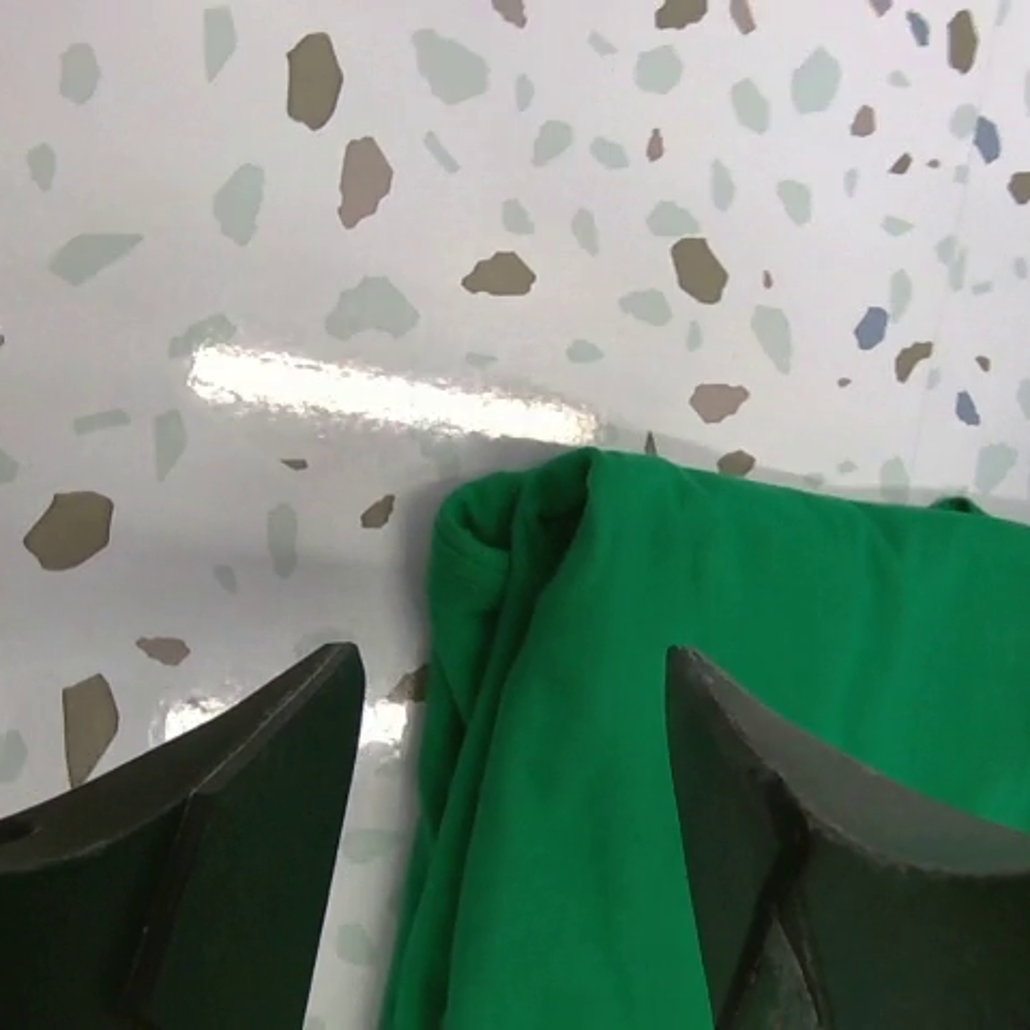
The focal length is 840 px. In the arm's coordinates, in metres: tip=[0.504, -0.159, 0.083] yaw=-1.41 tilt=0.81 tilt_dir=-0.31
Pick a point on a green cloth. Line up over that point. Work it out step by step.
Green cloth: pixel (925, 638)
Going straight down, the gripper lands at: (398, 581)
Error right in the image ≈ 0.168 m
Error up in the image ≈ -0.030 m
Image right, in the arm's axes = (cos(yaw), sin(yaw)) = (cos(-1.41), sin(-1.41)) = (0.160, -0.987)
Image up, in the arm's axes = (-sin(yaw), cos(yaw)) = (0.987, 0.160)
Move = error right × image right + error up × image up = 0.168 × (0.160, -0.987) + (-0.030) × (0.987, 0.160) = (-0.003, -0.171) m
New position = tip + move = (0.504, -0.159) + (-0.003, -0.171) = (0.501, -0.330) m
Distance to move = √((-0.003)² + (-0.171)²) = 0.171 m
Lined up before moving (within 0.02 m)? 0.171 ≥ 0.02, so no
